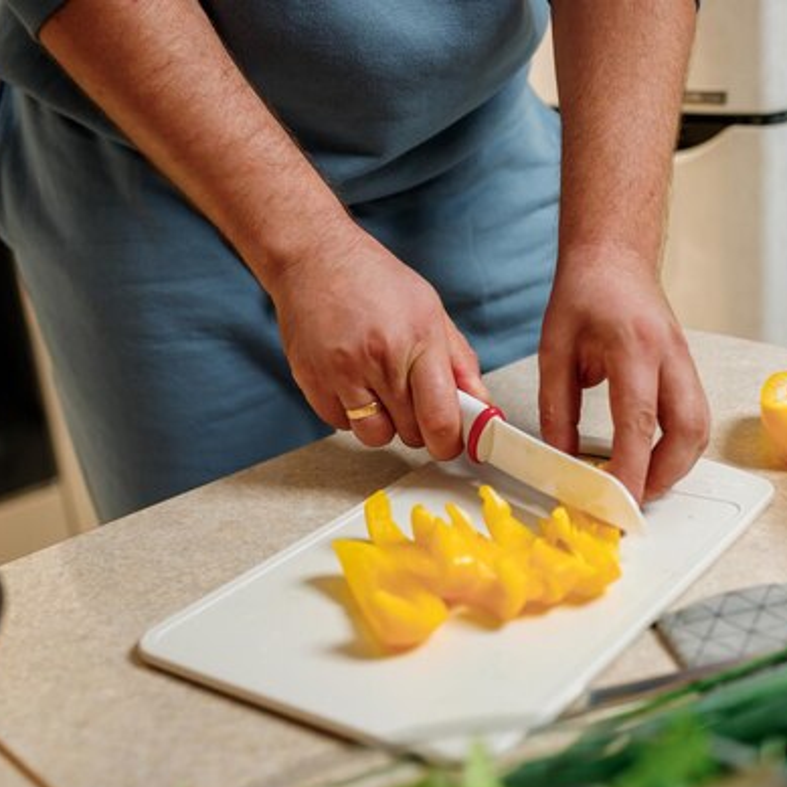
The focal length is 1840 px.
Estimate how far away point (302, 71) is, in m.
1.348
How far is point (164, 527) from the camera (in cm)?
117.9
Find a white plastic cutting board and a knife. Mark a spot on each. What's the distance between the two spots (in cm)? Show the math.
White plastic cutting board: pixel (462, 656), depth ≈ 98.8 cm
Knife: pixel (545, 466), depth ≈ 112.2 cm
Gap in the image plane ≈ 10.9 cm
Depth gap = 112.2 − 98.8 = 13.4 cm
Distance = √(gap in the image plane² + depth gap²) = √(10.9² + 13.4²) = 17.3 cm
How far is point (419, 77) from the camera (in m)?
1.361
